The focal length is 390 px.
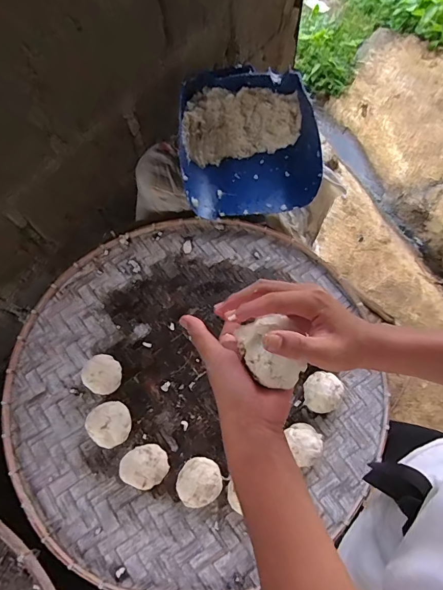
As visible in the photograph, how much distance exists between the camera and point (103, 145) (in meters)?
0.86

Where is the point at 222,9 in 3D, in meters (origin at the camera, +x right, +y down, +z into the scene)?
(0.005, -0.605, 0.882)

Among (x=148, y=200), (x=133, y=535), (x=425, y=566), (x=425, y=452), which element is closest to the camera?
(x=425, y=566)

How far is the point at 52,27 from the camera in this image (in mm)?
634

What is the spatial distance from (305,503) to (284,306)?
0.592 feet

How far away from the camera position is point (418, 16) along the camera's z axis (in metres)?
1.73

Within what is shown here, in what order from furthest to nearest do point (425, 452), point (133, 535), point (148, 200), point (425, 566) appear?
point (148, 200) → point (133, 535) → point (425, 452) → point (425, 566)

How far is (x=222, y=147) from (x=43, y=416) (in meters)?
0.70

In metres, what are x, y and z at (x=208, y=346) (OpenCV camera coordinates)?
(-0.012, 0.052, 0.382)

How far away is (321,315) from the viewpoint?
0.36 meters

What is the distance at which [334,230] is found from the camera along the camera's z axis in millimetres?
1528

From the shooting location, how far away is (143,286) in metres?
0.82

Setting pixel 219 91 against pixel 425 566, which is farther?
pixel 219 91

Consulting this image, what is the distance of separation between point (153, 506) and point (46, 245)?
1.944 feet

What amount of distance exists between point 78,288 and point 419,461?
27.89 inches

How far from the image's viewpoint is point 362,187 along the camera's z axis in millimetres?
1683

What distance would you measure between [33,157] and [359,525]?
2.679 feet

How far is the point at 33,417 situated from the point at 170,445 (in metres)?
0.26

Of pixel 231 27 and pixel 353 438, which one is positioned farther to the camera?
pixel 231 27

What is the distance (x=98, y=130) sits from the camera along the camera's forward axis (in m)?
0.82

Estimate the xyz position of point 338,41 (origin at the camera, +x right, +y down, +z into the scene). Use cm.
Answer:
(52.6, -112.0, 179.4)

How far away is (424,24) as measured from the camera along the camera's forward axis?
1.73 meters

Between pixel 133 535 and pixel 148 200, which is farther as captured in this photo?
pixel 148 200
